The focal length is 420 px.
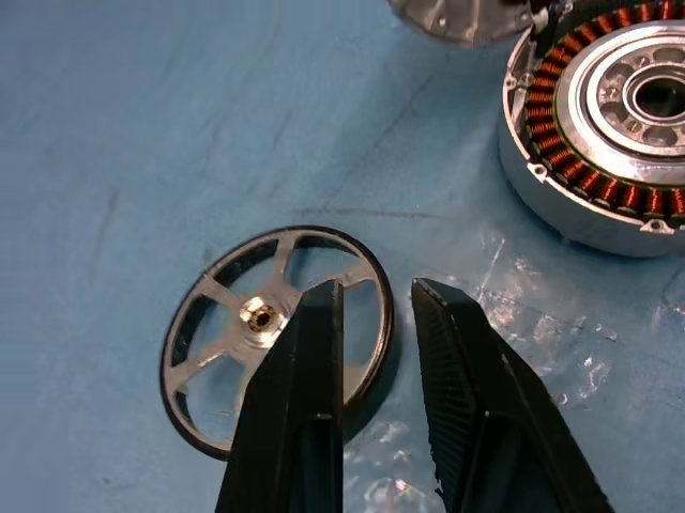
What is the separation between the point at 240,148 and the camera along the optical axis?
0.205 meters

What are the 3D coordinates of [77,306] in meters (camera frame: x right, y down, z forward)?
(-0.136, 0.022, 0.209)

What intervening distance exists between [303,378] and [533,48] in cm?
13.9

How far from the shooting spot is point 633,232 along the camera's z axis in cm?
12.1

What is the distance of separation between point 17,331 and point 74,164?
0.098 meters

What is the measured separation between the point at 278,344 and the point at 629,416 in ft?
0.387

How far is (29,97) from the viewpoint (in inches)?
10.71

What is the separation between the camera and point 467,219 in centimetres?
16.2

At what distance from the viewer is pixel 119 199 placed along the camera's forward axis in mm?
221

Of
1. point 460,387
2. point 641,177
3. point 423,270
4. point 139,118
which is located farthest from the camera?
point 139,118

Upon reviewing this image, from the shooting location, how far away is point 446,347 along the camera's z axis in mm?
76

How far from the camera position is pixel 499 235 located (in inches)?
6.16

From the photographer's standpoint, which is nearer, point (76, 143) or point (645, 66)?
point (645, 66)

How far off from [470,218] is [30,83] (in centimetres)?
30.3

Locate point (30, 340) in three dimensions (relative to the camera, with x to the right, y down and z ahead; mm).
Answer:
(-163, 40, 212)

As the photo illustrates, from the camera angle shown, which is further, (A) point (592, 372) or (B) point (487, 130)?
(B) point (487, 130)

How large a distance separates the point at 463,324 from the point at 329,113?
0.481 ft

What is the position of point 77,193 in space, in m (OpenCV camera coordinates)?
(-0.151, -0.038, 0.232)

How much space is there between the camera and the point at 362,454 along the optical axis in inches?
5.69

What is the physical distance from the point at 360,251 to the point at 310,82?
9.7 cm

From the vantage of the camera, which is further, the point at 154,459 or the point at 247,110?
the point at 247,110

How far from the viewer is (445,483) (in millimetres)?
75

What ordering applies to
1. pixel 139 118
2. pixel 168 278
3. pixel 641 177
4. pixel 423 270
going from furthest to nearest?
1. pixel 139 118
2. pixel 168 278
3. pixel 423 270
4. pixel 641 177
